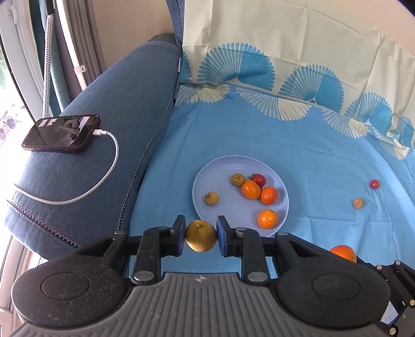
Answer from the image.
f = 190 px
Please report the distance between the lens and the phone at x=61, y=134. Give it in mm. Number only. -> 246
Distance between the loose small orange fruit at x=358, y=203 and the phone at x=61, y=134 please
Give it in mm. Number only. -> 654
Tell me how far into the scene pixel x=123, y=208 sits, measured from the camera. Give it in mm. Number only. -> 326
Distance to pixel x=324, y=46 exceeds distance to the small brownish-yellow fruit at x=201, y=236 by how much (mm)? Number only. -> 321
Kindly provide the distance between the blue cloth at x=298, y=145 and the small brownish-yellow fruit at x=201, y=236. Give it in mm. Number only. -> 476
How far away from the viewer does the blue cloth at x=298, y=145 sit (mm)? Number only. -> 496
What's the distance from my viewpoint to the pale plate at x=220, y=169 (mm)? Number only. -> 419
